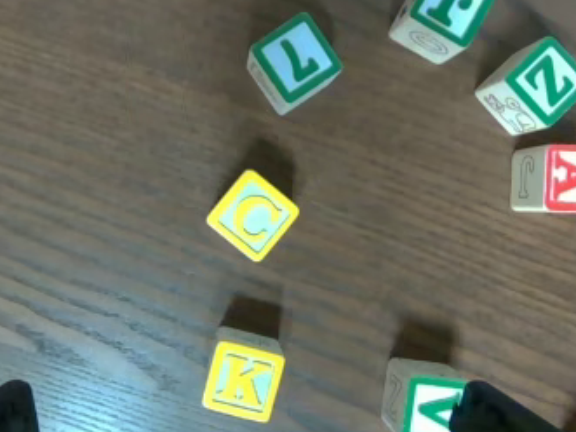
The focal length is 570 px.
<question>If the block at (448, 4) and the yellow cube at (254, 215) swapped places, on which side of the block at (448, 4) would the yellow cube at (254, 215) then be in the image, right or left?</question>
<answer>right</answer>
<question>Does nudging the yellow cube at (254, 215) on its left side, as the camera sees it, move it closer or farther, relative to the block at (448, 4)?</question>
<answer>closer</answer>
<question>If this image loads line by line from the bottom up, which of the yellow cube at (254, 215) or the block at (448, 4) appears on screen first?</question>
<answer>the yellow cube</answer>
